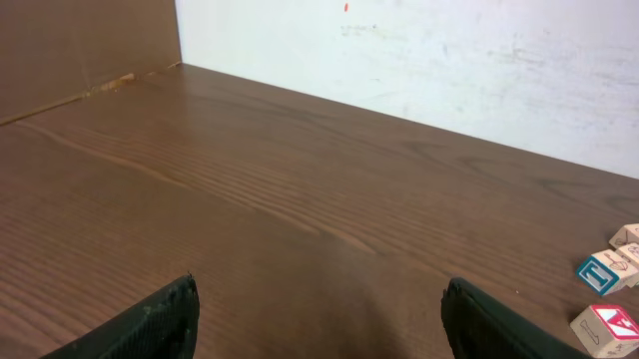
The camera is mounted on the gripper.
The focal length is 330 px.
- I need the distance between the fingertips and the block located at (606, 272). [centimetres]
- 35.4 cm.
